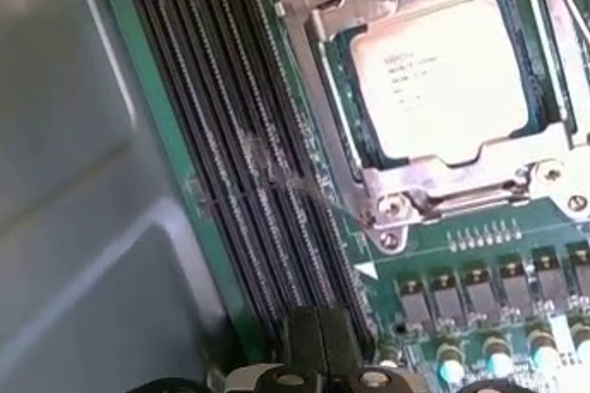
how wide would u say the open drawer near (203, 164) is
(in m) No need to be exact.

The camera can't see the open drawer from here.

